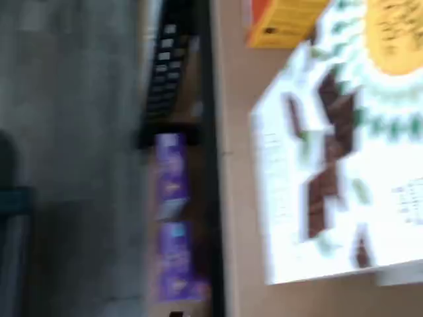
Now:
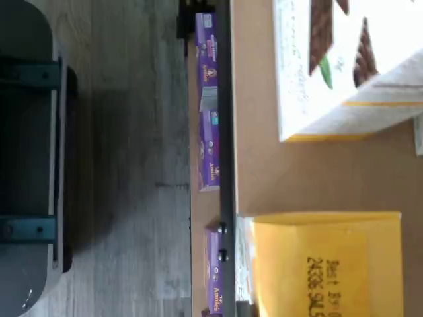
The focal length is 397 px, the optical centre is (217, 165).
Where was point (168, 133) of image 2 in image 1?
[124, 241]
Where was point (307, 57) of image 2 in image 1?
[302, 226]
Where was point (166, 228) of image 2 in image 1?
out of view
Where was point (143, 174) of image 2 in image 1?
[95, 286]
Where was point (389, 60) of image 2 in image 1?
[386, 259]
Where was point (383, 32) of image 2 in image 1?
[379, 237]
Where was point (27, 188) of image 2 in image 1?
out of view
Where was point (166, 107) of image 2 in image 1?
[122, 215]
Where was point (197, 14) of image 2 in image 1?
[159, 135]
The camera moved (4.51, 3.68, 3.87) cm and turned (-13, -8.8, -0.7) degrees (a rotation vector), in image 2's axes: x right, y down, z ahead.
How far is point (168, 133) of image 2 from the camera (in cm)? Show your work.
Same point in image 1: (124, 241)
Lens distortion: small
Corrected for the turn = (124, 241) rotated by (13, 8.8, 0.7) degrees = (187, 148)
Shift in x = 187 - 168 = 19 px
Pixels from centre = 187 - 217 = -30 px
Depth = (focal length · move right - pixels from centre · move ahead) / shift = (397 · 4.51 - (-30) · 3.87) / 19 = (1790.47 - (-116.1)) / 19 = 1906.57 / 19 = 100.3 cm
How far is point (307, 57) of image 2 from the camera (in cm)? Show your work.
Same point in image 1: (302, 226)
Lens distortion: small
Corrected for the turn = (302, 226) rotated by (13, 8.8, 0.7) degrees = (367, 137)
Shift in y = 137 - 57 = 80 px
Pixels from centre = 137 - 165 = -28 px
Depth = (focal length · move down - pixels from centre · move ahead) / shift = (397 · 3.68 - (-28) · 3.87) / 80 = (1460.96 - (-108.36)) / 80 = 1569.32 / 80 = 19.6 cm
